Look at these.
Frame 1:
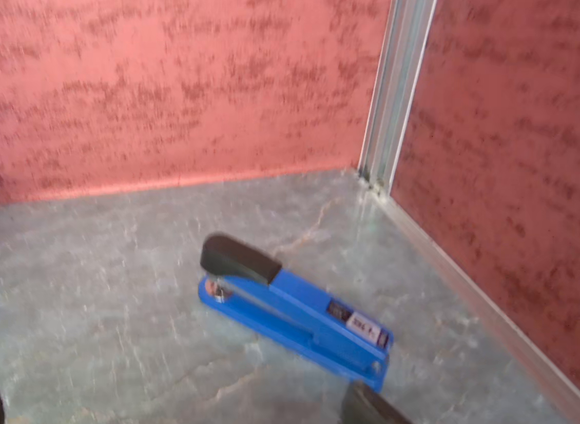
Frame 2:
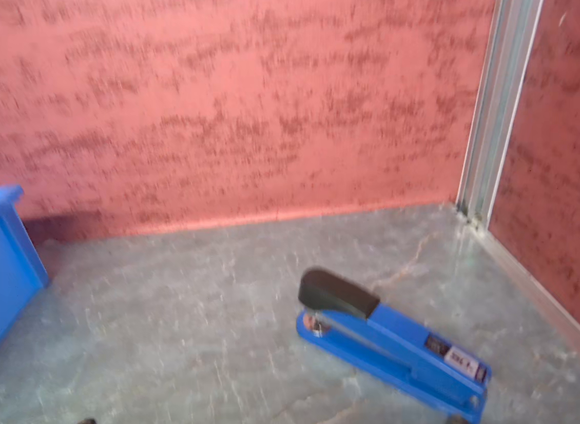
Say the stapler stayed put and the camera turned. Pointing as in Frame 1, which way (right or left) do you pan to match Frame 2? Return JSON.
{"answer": "left"}
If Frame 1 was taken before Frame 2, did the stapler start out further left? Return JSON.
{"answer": "yes"}
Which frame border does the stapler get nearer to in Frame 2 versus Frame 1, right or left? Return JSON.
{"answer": "right"}
